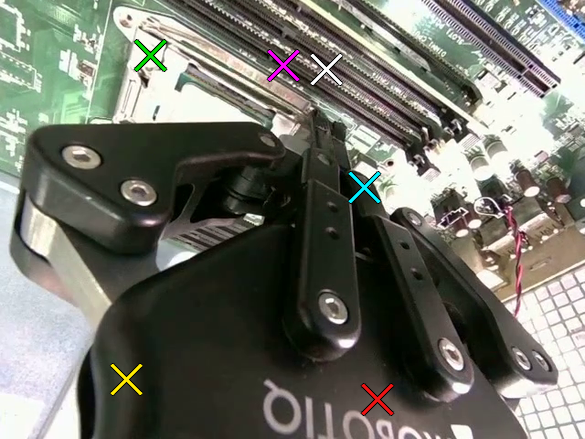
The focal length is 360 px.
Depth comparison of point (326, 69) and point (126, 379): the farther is point (326, 69).
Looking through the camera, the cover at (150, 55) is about 14.1 cm away.
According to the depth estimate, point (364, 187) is 13.2 cm from the camera.
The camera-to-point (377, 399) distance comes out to 6.8 cm.
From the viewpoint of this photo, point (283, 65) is 14.3 cm away.
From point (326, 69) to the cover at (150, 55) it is 6.9 cm.
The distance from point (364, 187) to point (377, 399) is 7.9 cm.
